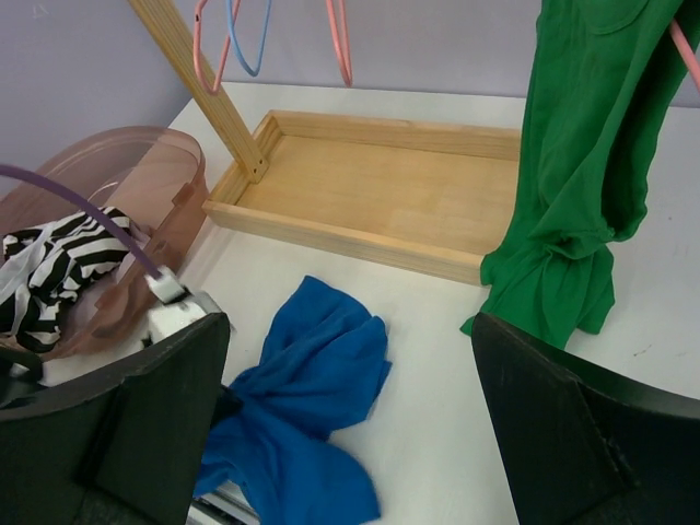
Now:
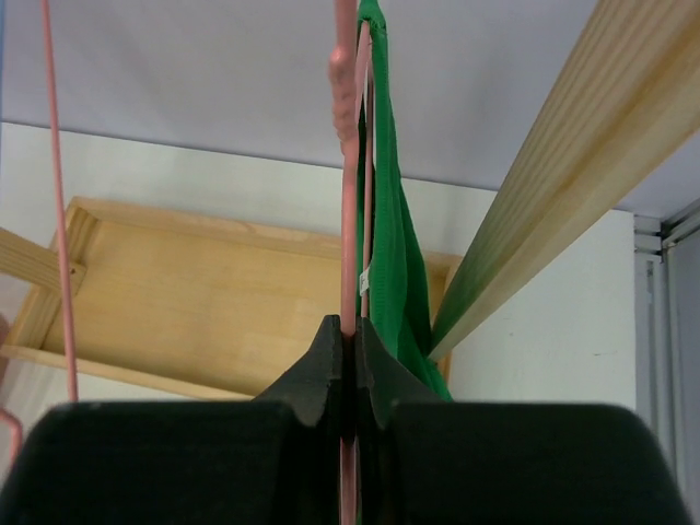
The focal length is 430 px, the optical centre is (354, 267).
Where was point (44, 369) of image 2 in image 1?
[226, 232]
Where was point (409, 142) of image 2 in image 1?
hidden
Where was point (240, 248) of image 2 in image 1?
[396, 150]
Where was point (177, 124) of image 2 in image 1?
[356, 60]
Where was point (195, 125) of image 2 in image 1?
[370, 59]
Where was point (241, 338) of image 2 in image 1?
[391, 213]
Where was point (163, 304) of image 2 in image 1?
[327, 189]
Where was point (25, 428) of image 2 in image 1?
[207, 270]
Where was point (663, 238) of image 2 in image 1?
out of view
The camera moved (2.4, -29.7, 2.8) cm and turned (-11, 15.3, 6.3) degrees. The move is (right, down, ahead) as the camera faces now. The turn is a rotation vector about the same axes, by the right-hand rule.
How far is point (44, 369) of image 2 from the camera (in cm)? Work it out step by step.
In image 1: (226, 232)
Lens distortion: small
With the camera's turn undone = (226, 232) rotated by (11, -15.3, -6.3) degrees = (70, 160)
Shift in y = 160 − 369 = -209 px
Pixels from centre = 160 − 267 = -107 px
Depth = (focal length × move down − pixels from centre × move ahead) ÷ shift = (430 × (-29.7) − (-107) × 2.8) ÷ (-209) = (-12771 − (-299.6)) ÷ (-209) = -12471.4 ÷ (-209) = 59.7 cm
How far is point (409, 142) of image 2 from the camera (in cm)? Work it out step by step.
In image 1: hidden, so can't triangulate
Depth ≈ 57.8 cm
